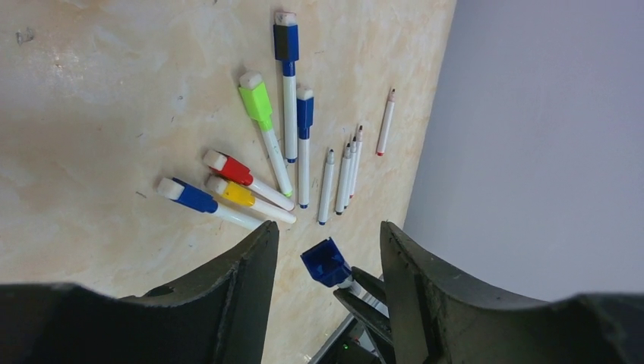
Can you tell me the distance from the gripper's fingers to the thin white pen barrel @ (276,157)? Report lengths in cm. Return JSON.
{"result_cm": 11.2}
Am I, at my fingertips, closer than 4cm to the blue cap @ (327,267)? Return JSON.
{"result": true}
